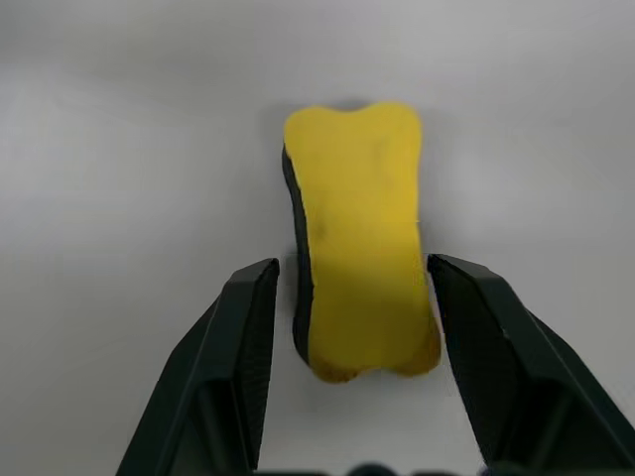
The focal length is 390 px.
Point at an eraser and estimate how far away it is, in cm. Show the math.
Position in the image: (363, 238)
Edge pixels: (347, 111), (369, 371)
Size in pixels = √((369 − 347)² + (371 − 111)²) = 261 px
Actual size ≈ 6.7 cm
Depth = focal length × actual size / size in pixels = 390 × 6.7 / 261 = 10.0 cm
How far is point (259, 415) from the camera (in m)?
0.078
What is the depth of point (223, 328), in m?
0.069
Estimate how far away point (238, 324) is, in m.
0.070
